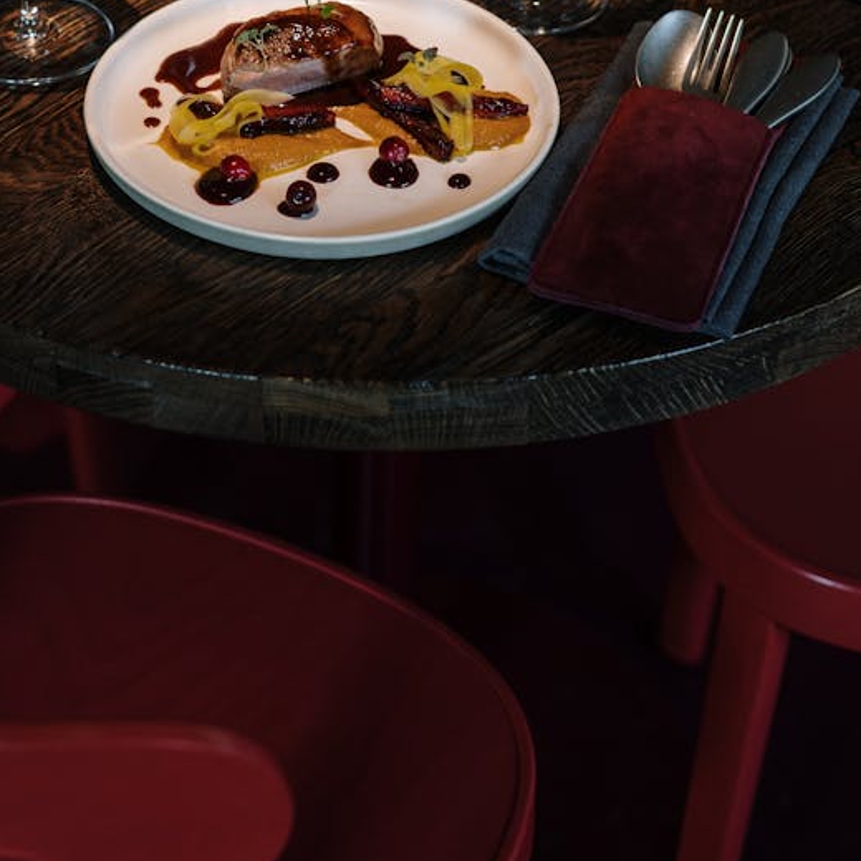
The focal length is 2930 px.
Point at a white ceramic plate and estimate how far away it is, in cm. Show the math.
Pixel: (351, 191)
Endpoints: (85, 121), (557, 121)
Size in pixels = 557 − 85 = 472 px
Physical size ≈ 21.5 cm
Depth = focal length × physical size ÷ size in pixels = 2930 × 21.5 ÷ 472 = 133.5 cm
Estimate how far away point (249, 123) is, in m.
1.335
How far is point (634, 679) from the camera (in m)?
1.786
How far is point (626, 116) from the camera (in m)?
1.325
